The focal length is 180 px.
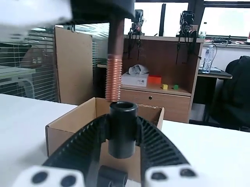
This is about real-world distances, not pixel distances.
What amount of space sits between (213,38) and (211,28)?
14.0cm

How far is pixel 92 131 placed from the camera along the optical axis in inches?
4.59

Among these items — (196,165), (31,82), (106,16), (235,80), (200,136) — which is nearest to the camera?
(106,16)

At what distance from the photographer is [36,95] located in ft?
3.868

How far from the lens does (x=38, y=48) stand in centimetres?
114.2

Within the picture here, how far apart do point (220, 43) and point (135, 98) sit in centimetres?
189.0

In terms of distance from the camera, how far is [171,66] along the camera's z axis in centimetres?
176.2

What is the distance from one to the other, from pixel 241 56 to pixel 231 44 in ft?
0.799

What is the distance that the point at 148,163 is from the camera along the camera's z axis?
3.49 inches

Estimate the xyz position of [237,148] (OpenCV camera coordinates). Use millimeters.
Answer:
(217, 109, 351)

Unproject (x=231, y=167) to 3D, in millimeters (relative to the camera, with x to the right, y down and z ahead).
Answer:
(167, 120, 286)

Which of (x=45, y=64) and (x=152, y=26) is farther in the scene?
(x=152, y=26)

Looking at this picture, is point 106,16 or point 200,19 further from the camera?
point 200,19

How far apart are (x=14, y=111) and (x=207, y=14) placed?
9.438 ft

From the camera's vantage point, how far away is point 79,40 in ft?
4.909

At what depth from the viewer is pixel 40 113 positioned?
0.437 meters

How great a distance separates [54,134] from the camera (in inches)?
10.12

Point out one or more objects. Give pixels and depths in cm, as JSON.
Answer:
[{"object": "black sleeve", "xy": [122, 132], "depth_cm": 13.4}, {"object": "box", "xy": [66, 132], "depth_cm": 25.0}]
